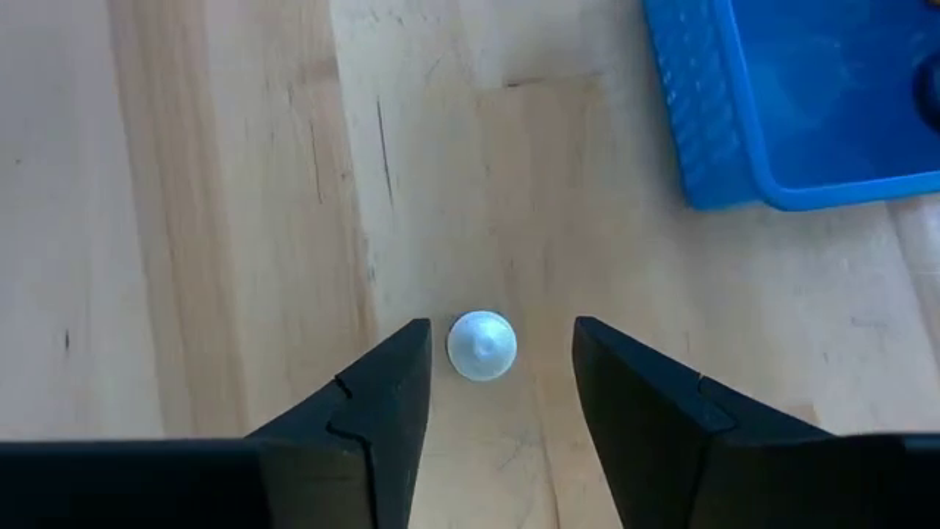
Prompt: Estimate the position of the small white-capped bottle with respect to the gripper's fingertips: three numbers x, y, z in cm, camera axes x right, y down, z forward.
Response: (-0.7, 0.2, 0.8)

